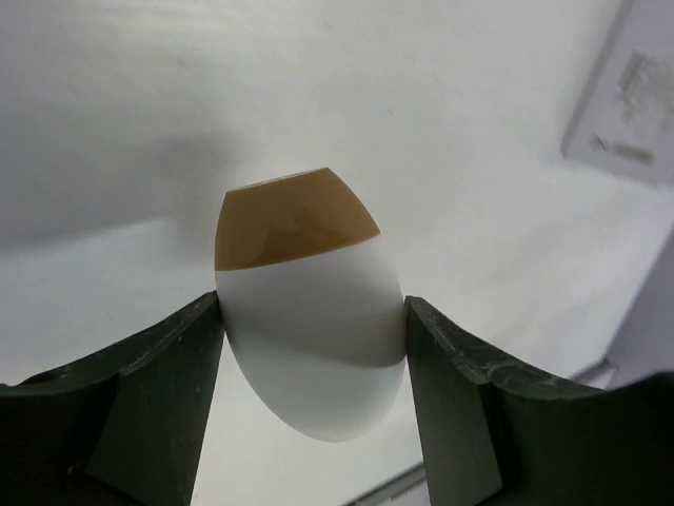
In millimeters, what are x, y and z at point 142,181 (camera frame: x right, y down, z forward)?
(-74, -30, 163)

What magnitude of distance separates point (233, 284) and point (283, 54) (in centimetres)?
9.7

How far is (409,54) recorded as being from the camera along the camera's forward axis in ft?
0.639

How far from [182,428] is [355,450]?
0.280 m

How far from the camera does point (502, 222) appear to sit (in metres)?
0.299

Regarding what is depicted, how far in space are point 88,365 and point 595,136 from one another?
345mm

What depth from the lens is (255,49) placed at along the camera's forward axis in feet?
0.524

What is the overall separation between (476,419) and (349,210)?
0.075 m

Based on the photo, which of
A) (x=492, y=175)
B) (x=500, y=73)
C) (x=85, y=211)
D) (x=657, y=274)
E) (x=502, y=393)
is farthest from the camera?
(x=657, y=274)

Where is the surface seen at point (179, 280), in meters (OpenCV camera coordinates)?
(-0.069, 0.011, 0.192)

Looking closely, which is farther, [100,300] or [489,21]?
[489,21]

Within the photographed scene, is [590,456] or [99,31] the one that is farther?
[99,31]

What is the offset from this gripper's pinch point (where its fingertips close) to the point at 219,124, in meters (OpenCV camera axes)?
(-0.039, -0.070, 0.017)

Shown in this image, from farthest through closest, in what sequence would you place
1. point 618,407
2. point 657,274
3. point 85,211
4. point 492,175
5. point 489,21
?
point 657,274
point 492,175
point 489,21
point 85,211
point 618,407

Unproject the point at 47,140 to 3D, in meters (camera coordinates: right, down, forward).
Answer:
(-0.097, -0.040, 0.141)

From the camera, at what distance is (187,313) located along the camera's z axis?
0.394 feet

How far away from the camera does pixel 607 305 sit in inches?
19.14

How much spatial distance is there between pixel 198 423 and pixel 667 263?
62.0 centimetres

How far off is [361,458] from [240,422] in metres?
0.152

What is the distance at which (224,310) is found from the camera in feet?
0.458

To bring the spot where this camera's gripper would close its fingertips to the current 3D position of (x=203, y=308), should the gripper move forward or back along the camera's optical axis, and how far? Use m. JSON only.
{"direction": "back", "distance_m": 0.024}

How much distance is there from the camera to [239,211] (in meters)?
0.132

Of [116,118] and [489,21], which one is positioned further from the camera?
[489,21]

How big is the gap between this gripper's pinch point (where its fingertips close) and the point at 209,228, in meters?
0.068

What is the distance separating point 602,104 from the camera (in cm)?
29.1

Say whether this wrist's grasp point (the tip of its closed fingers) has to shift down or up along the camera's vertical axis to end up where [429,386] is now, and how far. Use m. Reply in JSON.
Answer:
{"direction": "down", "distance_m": 0.018}

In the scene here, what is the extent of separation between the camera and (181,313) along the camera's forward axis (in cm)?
12.0
